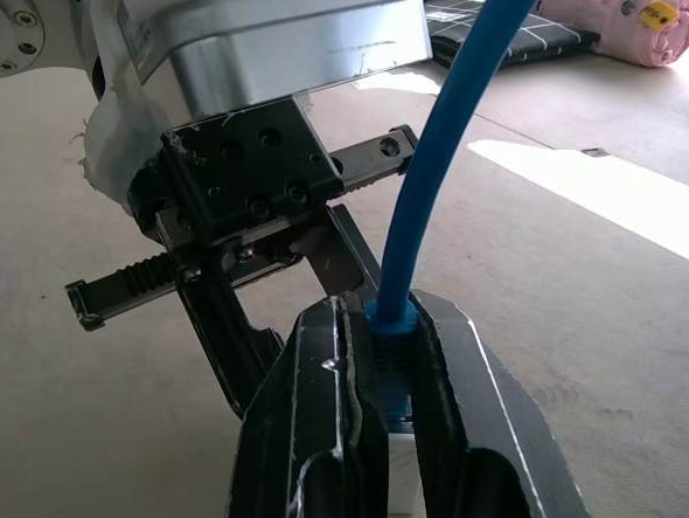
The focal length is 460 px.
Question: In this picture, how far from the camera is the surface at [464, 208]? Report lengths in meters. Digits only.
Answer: 0.261

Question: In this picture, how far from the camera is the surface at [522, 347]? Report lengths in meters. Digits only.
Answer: 0.186

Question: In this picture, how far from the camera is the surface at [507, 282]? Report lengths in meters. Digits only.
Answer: 0.215

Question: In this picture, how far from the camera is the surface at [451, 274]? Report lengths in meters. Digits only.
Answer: 0.219

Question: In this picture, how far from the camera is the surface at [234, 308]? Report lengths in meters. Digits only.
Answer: 0.118

